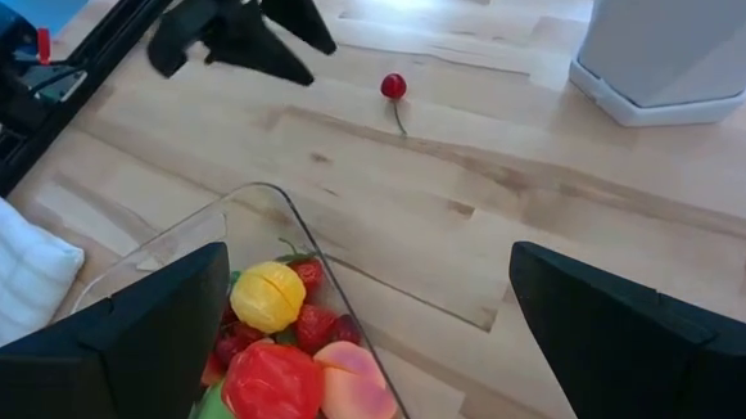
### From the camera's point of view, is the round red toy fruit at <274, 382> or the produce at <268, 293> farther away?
produce

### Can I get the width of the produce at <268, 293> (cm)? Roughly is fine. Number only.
5

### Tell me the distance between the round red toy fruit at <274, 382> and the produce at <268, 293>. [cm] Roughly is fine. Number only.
6

